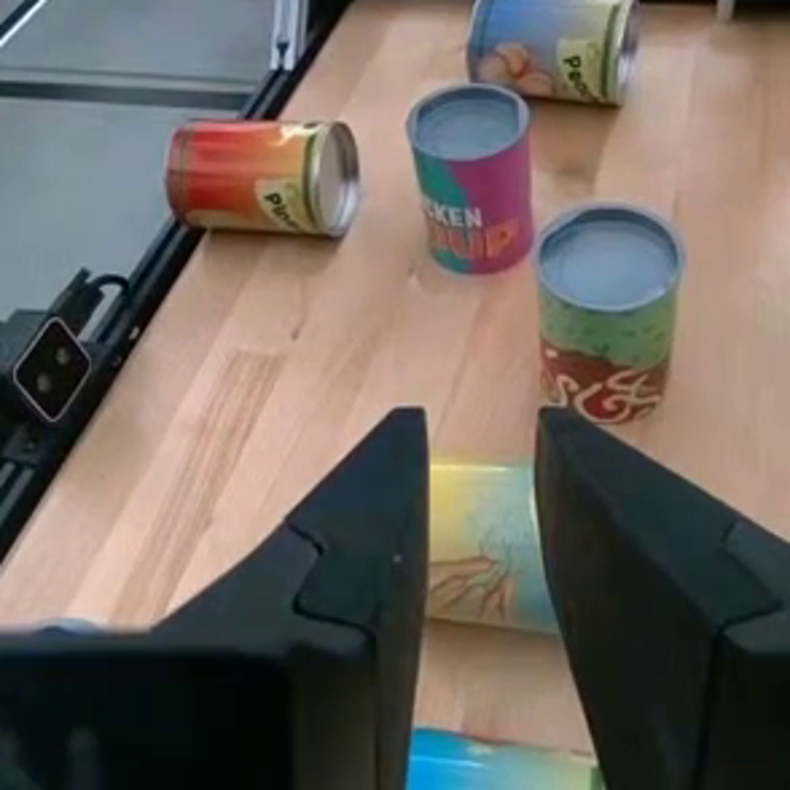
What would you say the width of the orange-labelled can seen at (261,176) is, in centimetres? 6.2 centimetres
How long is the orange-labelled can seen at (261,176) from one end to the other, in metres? 0.113 metres
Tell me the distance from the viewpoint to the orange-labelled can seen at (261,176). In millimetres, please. 498 millimetres
